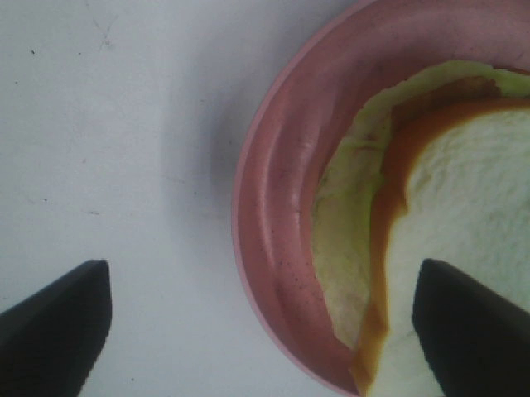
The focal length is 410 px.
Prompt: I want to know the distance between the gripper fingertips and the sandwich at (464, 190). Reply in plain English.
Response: The gap between the jaw tips and the sandwich at (464, 190) is about 10.0 centimeters.

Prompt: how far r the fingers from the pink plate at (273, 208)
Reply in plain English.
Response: Measured from the fingertips, the pink plate at (273, 208) is 9.1 centimeters away.

